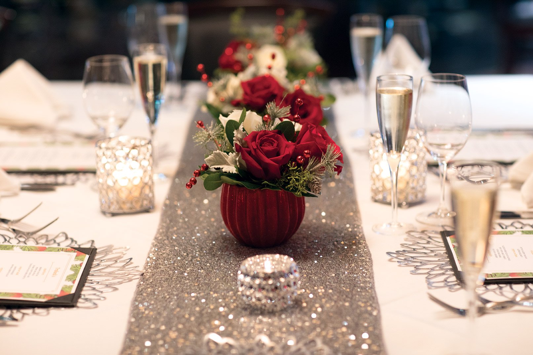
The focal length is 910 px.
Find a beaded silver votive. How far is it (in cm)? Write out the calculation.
Position in the image: (125, 175)
Edge pixels: (122, 136), (127, 212)
Span in the image = √((127 − 122)² + (212 − 136)²) = 76 px
Actual span ≈ 11.6 cm
Depth = focal length × actual span / span in the image = 910 × 11.6 / 76 = 138.9 cm
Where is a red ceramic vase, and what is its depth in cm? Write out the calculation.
Position in the image: (260, 215)
Edge pixels: (220, 208), (301, 221)
Span in the image = √((301 − 220)² + (221 − 208)²) = 82 px
Actual span ≈ 11.0 cm
Depth = focal length × actual span / span in the image = 910 × 11.0 / 82 = 122.1 cm
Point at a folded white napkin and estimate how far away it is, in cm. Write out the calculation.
Position in the image: (399, 60)
Edge pixels: (375, 60), (426, 63)
Span in the image = √((426 − 375)² + (63 − 60)²) = 51 px
Actual span ≈ 10.9 cm
Depth = focal length × actual span / span in the image = 910 × 10.9 / 51 = 194.5 cm
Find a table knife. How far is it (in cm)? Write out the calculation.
Position in the image: (38, 187)
Edge pixels: (20, 187), (55, 187)
Span in the image = 55 − 20 = 35 px
Actual span ≈ 5.8 cm
Depth = focal length × actual span / span in the image = 910 × 5.8 / 35 = 150.8 cm
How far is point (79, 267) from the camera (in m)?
1.18
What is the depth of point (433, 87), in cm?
122.1
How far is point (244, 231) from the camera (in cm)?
122.9
